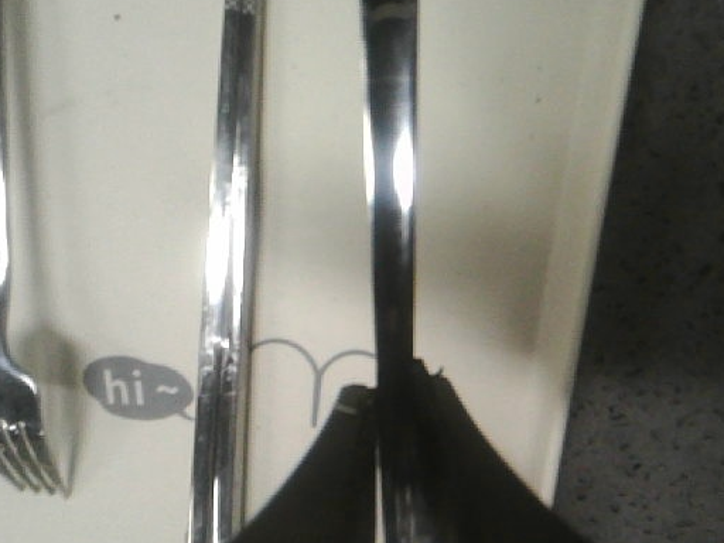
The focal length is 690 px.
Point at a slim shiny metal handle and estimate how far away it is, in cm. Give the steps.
Pixel: (225, 342)
Edge pixels: (207, 243), (255, 246)
Apparent size = √((255 - 207)² + (246 - 243)²) = 48 px
True size ≈ 1.3 cm
Distance = focal length × true size / apparent size = 690 × 1.3 / 48 = 18.7 cm
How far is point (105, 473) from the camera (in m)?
0.20
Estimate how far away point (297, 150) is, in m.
0.17
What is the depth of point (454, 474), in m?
0.08
